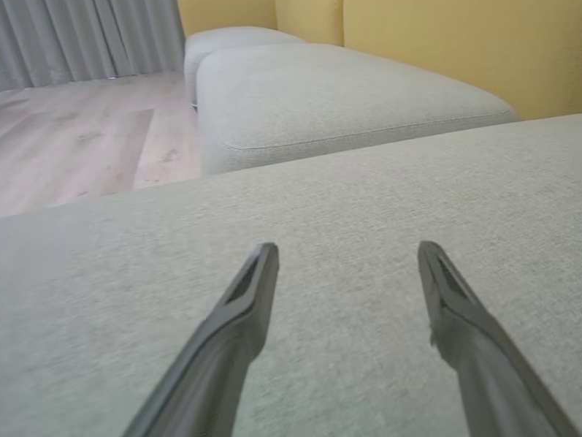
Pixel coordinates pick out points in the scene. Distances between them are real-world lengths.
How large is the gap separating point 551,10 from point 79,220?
747mm

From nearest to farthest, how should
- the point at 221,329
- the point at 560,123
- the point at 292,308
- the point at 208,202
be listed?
the point at 221,329 → the point at 292,308 → the point at 208,202 → the point at 560,123

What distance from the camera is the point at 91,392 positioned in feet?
0.478

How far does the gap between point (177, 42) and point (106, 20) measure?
0.540 metres

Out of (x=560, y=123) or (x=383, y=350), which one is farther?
(x=560, y=123)

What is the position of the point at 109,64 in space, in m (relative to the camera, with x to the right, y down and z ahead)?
(-1.499, -1.287, 3.217)

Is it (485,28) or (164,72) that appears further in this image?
(164,72)

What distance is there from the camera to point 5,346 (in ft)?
0.567

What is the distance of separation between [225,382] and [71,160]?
1717 millimetres

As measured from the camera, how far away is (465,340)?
0.239 ft

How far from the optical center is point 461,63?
0.788 metres

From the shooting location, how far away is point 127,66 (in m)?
3.257

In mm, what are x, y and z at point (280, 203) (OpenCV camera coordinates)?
(-7, -11, 258)

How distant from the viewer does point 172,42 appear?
3244 mm

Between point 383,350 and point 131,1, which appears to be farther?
point 131,1

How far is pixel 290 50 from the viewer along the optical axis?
1.137 m

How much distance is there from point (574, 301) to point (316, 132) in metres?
0.433

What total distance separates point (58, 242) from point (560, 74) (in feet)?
2.451

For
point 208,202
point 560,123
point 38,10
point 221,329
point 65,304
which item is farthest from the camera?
point 38,10

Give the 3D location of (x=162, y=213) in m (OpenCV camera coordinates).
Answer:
(-0.091, -0.003, 0.272)

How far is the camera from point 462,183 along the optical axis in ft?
0.814

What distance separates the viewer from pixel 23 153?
5.468ft

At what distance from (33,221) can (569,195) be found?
388mm
